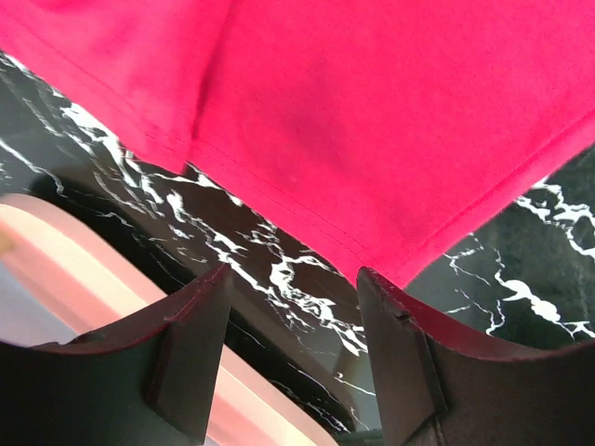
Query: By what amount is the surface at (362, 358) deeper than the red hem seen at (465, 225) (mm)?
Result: 96 mm
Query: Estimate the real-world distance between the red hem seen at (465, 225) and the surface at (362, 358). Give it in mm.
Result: 132 mm
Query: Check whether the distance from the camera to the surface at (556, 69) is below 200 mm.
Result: yes
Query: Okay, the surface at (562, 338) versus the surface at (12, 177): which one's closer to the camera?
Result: the surface at (562, 338)
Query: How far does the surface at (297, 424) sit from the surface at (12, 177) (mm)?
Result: 302 mm
